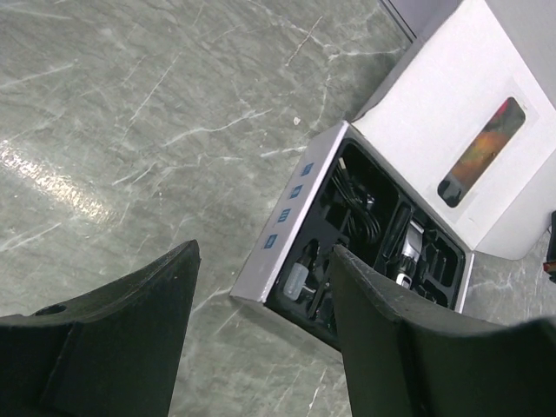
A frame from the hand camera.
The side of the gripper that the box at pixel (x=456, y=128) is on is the right.
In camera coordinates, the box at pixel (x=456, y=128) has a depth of 40.6 cm.
